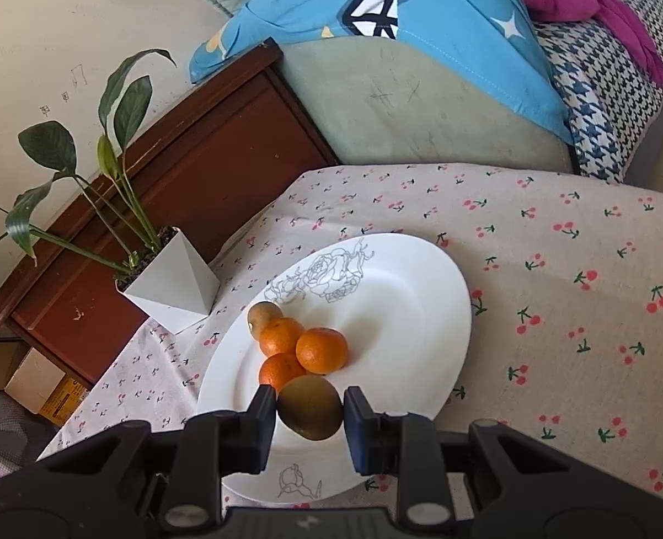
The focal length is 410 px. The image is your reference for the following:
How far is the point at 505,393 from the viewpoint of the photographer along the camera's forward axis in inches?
7.14

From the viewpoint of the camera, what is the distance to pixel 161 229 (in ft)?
1.39

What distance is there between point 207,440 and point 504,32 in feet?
1.06

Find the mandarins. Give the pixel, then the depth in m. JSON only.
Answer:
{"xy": [320, 350], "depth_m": 0.234}

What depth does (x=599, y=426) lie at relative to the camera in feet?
0.47

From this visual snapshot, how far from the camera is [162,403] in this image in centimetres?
33.0

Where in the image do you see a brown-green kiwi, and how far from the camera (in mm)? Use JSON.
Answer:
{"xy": [311, 406], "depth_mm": 131}

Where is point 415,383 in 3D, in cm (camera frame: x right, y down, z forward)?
(4.4, 5.8, 20.3)

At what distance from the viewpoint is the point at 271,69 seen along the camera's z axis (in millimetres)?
485

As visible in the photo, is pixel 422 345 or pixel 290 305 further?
pixel 290 305

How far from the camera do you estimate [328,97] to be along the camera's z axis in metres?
0.47

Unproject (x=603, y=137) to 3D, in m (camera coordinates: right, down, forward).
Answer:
(0.266, -0.133, 0.323)

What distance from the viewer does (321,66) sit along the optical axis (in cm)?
43.0

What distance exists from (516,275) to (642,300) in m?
0.08

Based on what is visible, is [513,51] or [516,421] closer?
[516,421]

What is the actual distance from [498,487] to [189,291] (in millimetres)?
375

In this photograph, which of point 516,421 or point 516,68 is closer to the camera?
point 516,421

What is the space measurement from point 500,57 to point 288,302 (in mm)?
258

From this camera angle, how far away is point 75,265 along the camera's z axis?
15.76 inches

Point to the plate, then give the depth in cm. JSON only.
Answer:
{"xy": [411, 308], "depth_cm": 24.7}
